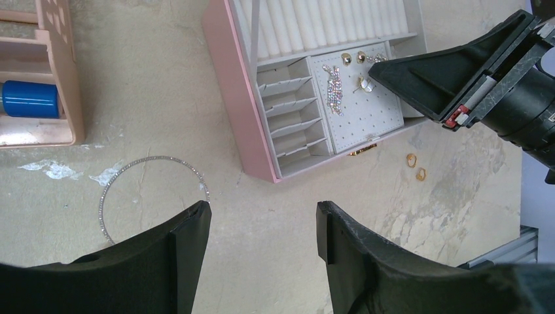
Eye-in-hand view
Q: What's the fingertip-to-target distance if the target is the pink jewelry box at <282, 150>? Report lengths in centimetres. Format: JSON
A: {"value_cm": 12.4}
